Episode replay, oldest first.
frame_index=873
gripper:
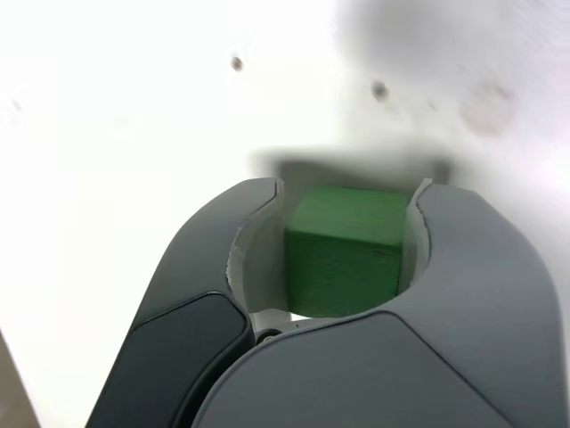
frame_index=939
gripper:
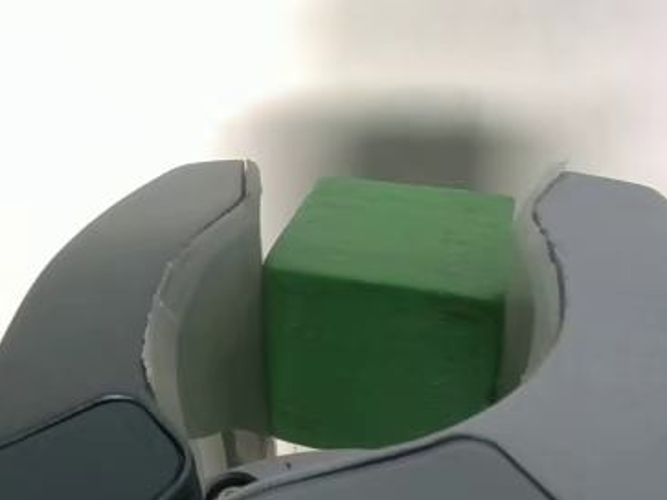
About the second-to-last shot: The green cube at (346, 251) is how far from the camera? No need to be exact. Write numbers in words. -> eleven centimetres
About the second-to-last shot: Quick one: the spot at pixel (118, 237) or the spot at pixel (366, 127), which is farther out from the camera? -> the spot at pixel (118, 237)
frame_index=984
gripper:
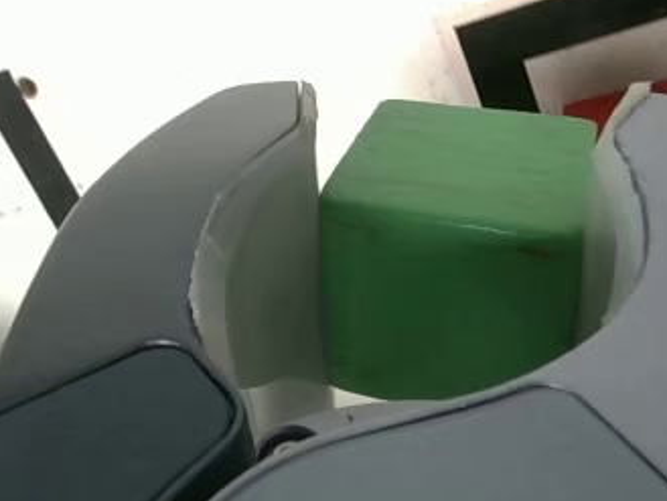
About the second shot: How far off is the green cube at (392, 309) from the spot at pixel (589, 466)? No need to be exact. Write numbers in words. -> five centimetres
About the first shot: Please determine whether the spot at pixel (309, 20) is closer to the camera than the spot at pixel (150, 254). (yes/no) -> yes
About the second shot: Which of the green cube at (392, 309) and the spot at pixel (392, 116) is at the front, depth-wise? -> the green cube at (392, 309)
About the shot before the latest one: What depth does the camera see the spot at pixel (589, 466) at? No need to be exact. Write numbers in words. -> six centimetres
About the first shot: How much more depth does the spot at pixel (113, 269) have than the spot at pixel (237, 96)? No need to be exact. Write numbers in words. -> seven centimetres
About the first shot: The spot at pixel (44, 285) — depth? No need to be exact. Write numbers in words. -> twenty-five centimetres
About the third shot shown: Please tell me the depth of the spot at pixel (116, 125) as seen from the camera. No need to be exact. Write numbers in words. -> thirty-one centimetres
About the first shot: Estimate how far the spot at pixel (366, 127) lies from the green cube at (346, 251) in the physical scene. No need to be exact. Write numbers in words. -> six centimetres
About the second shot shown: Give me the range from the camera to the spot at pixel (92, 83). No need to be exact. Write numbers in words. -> twenty-two centimetres
